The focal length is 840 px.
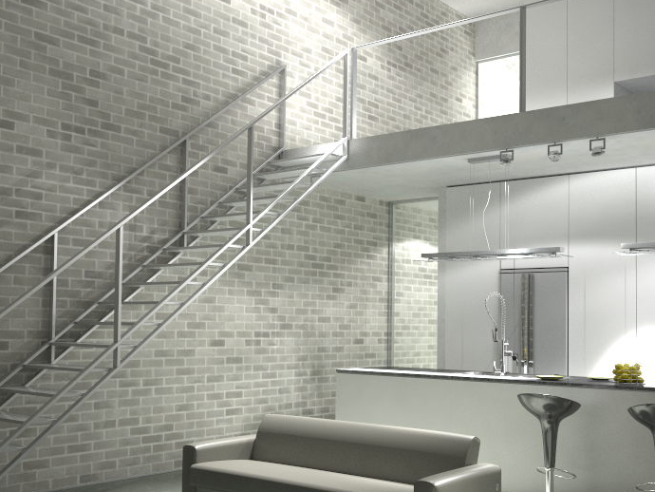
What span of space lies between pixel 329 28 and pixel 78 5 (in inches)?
142

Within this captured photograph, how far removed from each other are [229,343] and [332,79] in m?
3.52

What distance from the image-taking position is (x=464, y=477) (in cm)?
496

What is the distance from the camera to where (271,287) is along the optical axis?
29.7 ft

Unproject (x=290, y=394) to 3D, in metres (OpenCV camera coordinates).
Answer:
(-0.41, 1.64, 9.20)

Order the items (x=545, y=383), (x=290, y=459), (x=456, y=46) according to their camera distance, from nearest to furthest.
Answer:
(x=290, y=459) < (x=545, y=383) < (x=456, y=46)

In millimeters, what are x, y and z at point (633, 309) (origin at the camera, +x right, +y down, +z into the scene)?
(2969, 618, 8299)

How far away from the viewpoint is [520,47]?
7.62 metres

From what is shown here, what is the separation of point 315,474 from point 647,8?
7839mm

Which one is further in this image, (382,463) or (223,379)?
(223,379)

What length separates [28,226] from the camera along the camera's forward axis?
674 centimetres

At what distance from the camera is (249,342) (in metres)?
8.72

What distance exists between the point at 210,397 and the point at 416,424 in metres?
2.10

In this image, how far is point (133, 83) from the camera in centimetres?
768

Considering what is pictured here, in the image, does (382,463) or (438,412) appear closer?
(382,463)

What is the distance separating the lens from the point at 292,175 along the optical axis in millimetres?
8713

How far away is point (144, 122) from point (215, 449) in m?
3.26

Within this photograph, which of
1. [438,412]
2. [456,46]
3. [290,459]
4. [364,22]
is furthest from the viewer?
[456,46]

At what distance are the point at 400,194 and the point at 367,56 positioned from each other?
1.82 m

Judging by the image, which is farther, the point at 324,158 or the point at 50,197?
the point at 324,158

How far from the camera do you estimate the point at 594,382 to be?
266 inches

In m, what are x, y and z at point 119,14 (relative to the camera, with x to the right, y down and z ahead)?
(-1.87, -2.07, 7.60)

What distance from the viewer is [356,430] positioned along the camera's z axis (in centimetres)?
586
